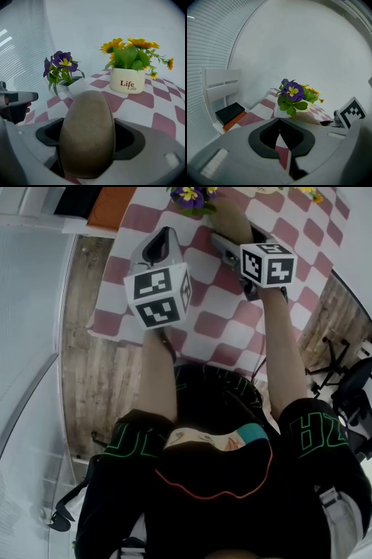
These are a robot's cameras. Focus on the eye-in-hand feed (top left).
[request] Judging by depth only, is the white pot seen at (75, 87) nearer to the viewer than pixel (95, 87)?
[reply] Yes.
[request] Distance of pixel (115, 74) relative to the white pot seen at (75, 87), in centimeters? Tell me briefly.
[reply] The straight-line distance between the white pot seen at (75, 87) and pixel (115, 74) is 13cm.
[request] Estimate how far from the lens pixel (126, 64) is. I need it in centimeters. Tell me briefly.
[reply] Looking through the camera, pixel (126, 64) is about 13cm away.
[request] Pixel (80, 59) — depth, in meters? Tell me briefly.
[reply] The estimated depth of pixel (80, 59) from the camera is 0.63m.
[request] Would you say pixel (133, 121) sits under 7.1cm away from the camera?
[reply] No.
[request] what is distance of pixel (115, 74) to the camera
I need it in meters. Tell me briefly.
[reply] Seen from the camera, pixel (115, 74) lies at a depth of 0.16m.
